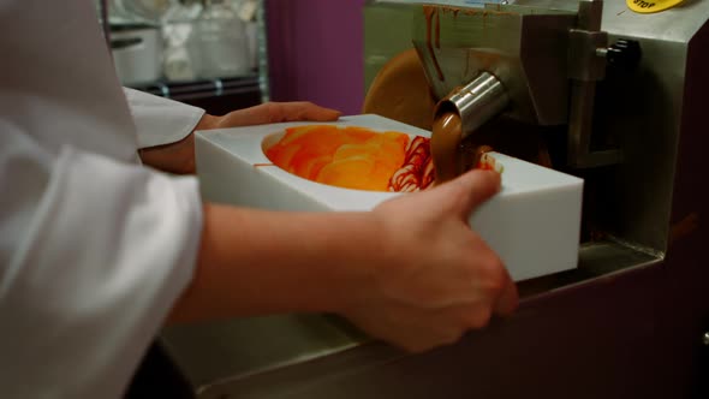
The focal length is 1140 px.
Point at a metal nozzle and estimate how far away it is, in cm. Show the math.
Position in the image: (476, 102)
Endpoints: (435, 117), (504, 88)
Apparent size = sqrt((504 - 435)**2 + (117 - 88)**2) = 75 px
Real size ~ 6.9 cm
Depth = focal length * real size / apparent size = 1140 * 6.9 / 75 = 104.9 cm
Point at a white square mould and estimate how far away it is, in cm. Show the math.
Position in the image: (499, 220)
Endpoints: (196, 155), (578, 227)
Apparent size = sqrt((578 - 196)**2 + (227 - 155)**2) = 389 px
Real size ~ 33.3 cm
Depth = focal length * real size / apparent size = 1140 * 33.3 / 389 = 97.6 cm
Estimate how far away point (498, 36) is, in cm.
104.2
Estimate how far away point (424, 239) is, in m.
0.878
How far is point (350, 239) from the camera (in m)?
0.858
